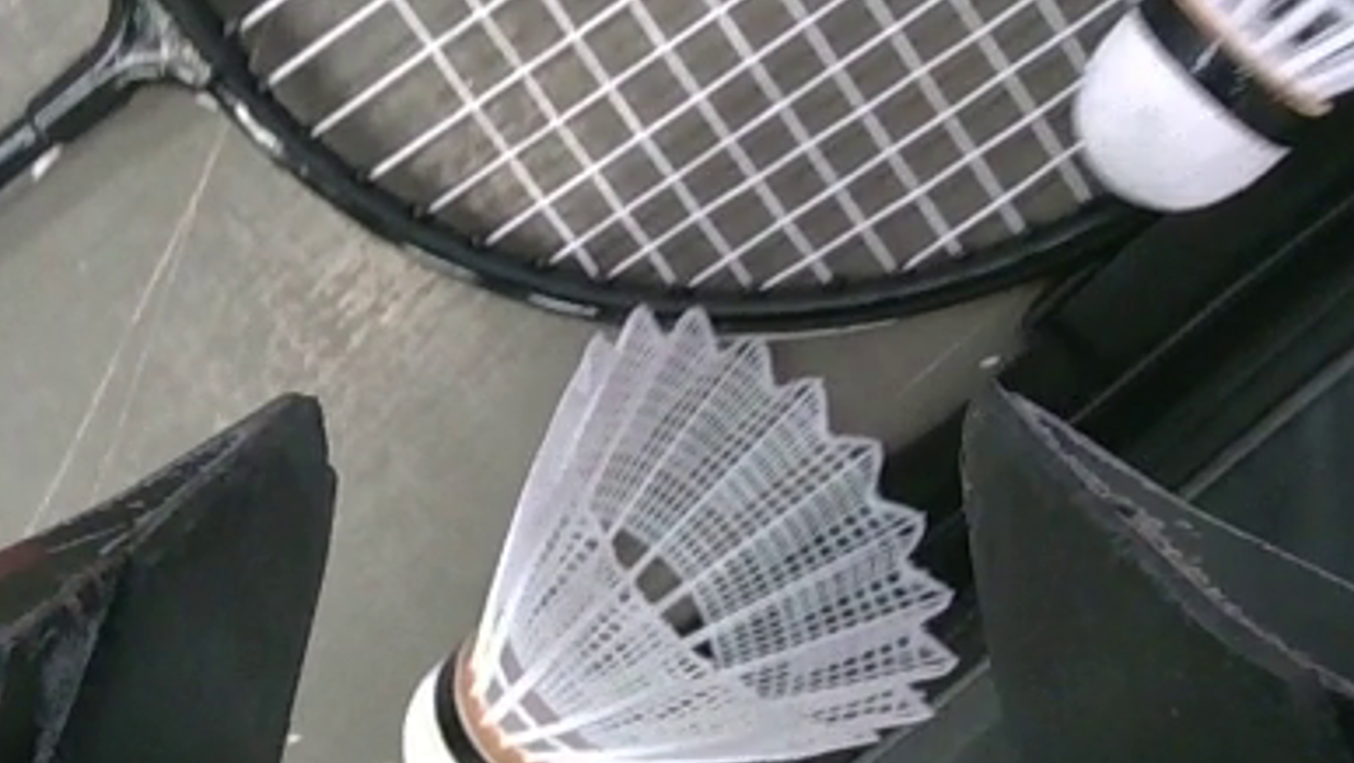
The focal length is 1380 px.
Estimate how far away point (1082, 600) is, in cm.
11.1
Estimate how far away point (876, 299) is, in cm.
19.6
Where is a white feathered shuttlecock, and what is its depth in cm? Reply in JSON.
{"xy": [649, 659], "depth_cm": 18.8}
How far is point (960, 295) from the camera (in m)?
0.195
